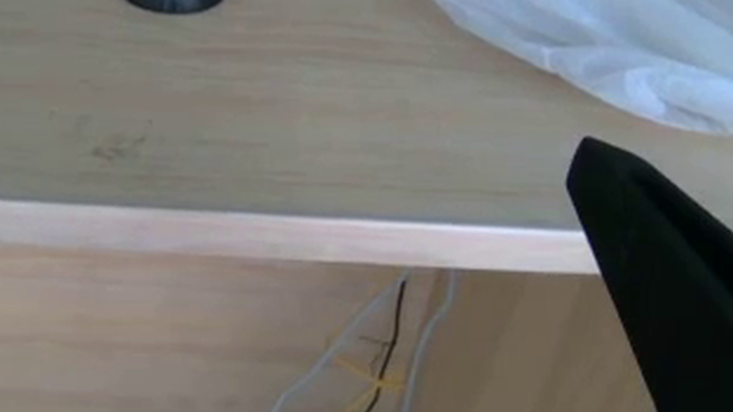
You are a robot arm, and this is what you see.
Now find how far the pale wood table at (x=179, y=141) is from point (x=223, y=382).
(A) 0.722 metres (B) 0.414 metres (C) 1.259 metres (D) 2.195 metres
A

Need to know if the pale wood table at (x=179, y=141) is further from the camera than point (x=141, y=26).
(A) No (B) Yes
A

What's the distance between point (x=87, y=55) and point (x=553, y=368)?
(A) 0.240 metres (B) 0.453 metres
B

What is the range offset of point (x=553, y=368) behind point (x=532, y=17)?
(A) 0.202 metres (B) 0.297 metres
B

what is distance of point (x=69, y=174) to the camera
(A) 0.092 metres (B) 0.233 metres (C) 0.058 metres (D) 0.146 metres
B

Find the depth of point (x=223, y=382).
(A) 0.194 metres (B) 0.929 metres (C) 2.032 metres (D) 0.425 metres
B

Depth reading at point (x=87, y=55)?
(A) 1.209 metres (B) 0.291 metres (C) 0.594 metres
B

